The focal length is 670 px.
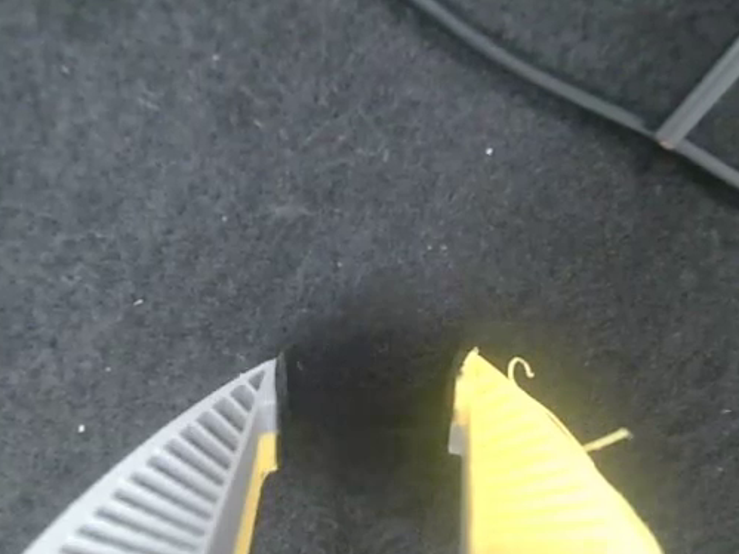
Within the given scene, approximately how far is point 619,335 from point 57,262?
0.330 ft

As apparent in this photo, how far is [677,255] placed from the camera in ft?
0.401

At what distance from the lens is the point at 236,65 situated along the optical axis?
0.346 ft

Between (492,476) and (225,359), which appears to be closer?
(492,476)

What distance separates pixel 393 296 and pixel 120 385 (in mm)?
52

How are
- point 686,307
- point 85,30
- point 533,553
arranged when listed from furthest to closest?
point 686,307 → point 85,30 → point 533,553

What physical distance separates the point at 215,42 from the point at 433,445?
3.21 inches

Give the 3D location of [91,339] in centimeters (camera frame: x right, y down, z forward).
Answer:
(-4.9, 1.1, 11.7)

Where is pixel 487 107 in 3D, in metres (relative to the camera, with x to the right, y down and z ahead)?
(0.019, -0.028, 0.111)

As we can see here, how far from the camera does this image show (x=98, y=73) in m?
0.104

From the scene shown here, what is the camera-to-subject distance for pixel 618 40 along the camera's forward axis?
0.360ft

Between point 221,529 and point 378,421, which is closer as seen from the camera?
point 221,529

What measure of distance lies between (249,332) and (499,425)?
4.6 centimetres

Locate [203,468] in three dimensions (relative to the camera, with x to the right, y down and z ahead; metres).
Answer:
(-0.023, 0.027, 0.093)

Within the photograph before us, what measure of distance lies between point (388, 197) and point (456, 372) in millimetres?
34

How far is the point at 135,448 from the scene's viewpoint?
0.404ft

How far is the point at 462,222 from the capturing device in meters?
0.116

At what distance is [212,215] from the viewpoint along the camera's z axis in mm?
112

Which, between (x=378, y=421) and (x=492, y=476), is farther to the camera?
(x=378, y=421)

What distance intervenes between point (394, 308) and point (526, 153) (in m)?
0.035

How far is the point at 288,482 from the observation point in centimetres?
12.9

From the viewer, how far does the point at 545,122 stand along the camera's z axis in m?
0.113

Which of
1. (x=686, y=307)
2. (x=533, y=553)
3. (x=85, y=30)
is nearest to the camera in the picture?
(x=533, y=553)
